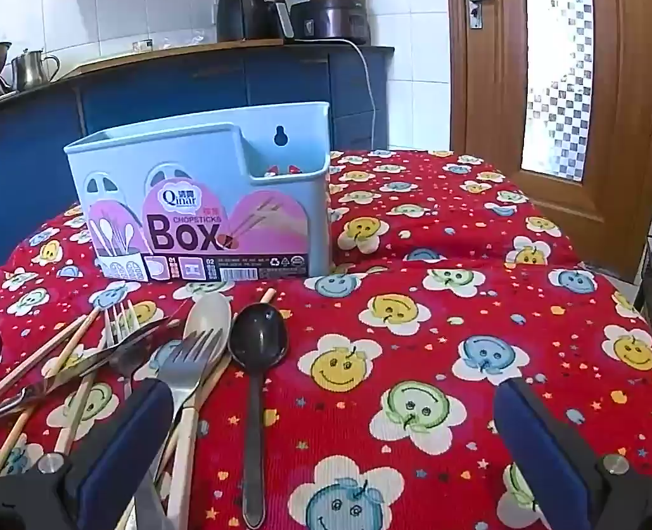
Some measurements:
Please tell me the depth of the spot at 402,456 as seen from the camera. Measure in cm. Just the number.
13
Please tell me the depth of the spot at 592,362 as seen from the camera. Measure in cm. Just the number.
16
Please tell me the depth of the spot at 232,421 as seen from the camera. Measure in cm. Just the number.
15
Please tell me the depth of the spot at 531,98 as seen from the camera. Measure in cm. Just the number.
121
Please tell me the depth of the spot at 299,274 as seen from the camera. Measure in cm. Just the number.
26
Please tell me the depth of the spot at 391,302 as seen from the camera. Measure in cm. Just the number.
22
